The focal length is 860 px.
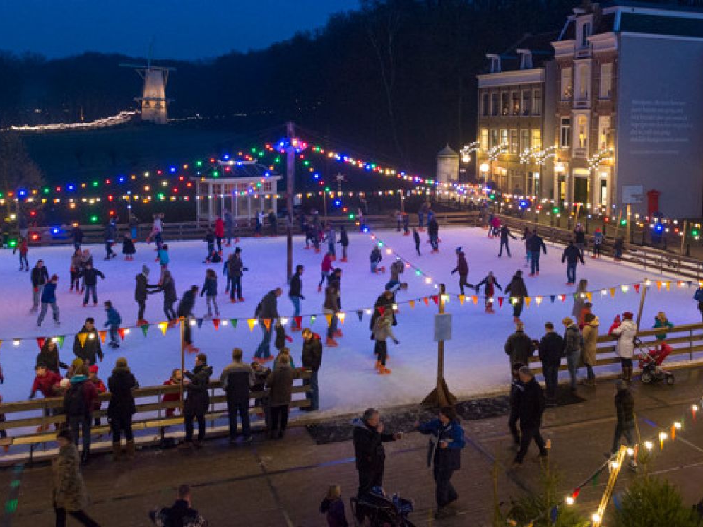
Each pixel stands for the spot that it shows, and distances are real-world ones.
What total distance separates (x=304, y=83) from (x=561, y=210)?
32.3 metres

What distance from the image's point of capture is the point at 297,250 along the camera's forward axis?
1172 inches

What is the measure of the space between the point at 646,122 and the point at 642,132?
1.45 feet

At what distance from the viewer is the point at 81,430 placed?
11055 millimetres

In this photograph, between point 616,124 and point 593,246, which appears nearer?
point 593,246

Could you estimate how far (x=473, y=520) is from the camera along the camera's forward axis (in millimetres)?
8724

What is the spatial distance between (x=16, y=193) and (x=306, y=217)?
11.2 metres

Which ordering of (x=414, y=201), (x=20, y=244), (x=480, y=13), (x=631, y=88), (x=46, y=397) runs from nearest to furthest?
(x=46, y=397) → (x=20, y=244) → (x=631, y=88) → (x=414, y=201) → (x=480, y=13)

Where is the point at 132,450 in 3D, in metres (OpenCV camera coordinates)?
(-2.69, 2.31, 10.80)

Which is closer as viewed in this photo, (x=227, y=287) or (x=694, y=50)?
(x=227, y=287)

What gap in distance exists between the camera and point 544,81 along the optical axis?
4179 cm

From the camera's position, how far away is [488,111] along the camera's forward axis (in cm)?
4811

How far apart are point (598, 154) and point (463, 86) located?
2054 centimetres

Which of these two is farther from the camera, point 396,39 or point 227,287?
point 396,39

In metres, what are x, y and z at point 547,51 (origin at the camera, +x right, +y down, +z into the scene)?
(9.96, -10.74, 42.92)

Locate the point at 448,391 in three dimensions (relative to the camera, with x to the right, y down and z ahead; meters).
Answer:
(1.37, 1.81, 12.06)

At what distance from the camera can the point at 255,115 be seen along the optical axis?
2890 inches

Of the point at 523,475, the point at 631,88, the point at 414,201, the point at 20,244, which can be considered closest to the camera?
the point at 523,475

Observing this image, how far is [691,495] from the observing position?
912cm

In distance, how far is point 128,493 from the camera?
31.7 ft

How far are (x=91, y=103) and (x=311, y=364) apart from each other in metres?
73.8

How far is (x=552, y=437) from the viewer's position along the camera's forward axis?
11.1 m

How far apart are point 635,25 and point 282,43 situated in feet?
165
